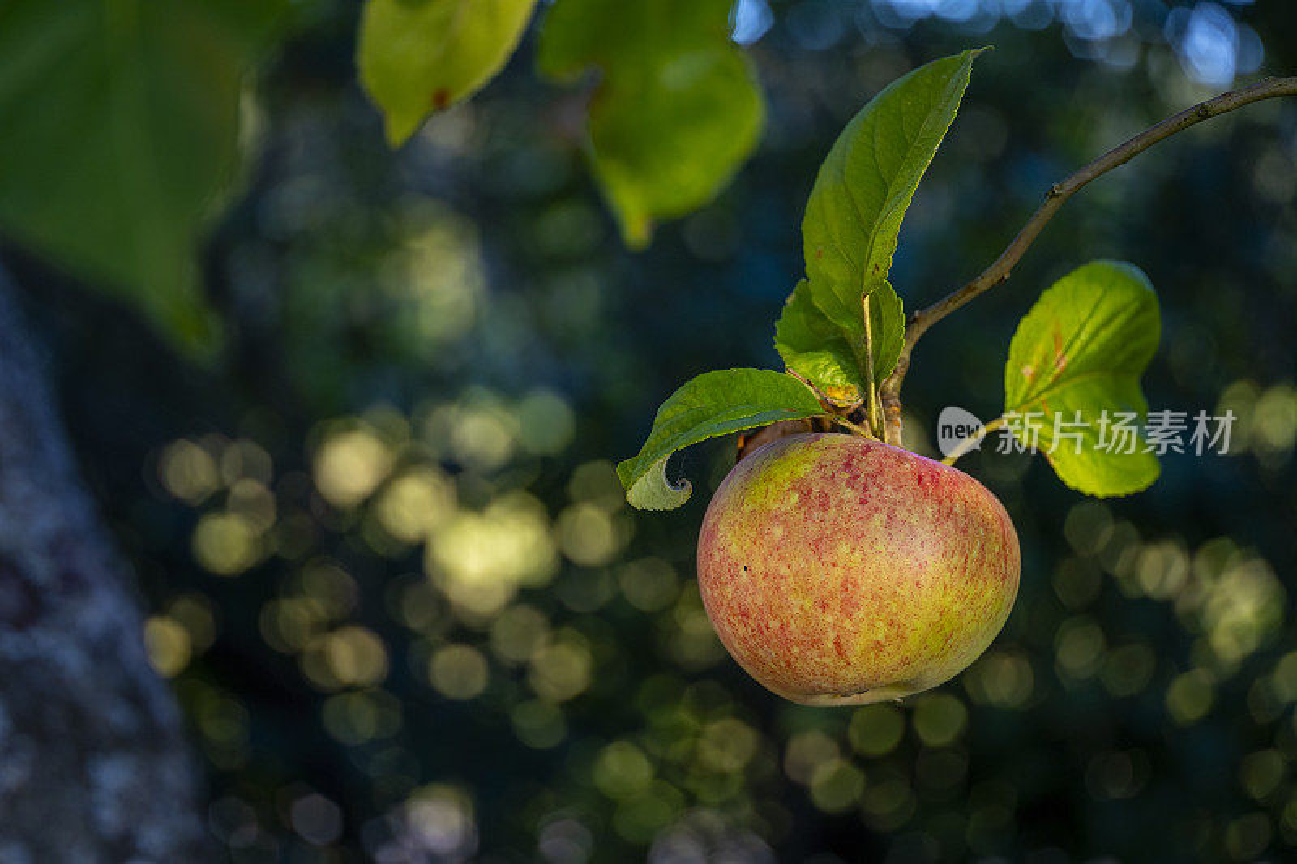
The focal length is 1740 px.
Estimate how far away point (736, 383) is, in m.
0.37
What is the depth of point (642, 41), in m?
0.51
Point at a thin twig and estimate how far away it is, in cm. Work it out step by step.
Pixel: (869, 372)
Edges: (864, 294), (876, 435)
Span in the image = √((876 - 864)² + (435 - 294)²) = 142 px
True span ≈ 3.3 cm
Distance from the camera = focal length × true span / span in the image = 1740 × 3.3 / 142 = 40.4 cm
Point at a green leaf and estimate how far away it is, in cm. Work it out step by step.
Pixel: (876, 182)
Edges: (817, 302), (944, 59)
Span in the image = √((944 - 817)² + (302 - 59)²) = 274 px
True span ≈ 5.6 cm
Distance from the camera = focal length × true span / span in the image = 1740 × 5.6 / 274 = 35.6 cm
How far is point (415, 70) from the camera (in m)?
0.46
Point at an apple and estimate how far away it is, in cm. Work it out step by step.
Pixel: (853, 568)
Edges: (701, 555), (1015, 584)
Span in the image = √((1015 - 701)² + (584 - 555)²) = 315 px
True span ≈ 7.0 cm
Distance from the camera = focal length × true span / span in the image = 1740 × 7.0 / 315 = 38.7 cm
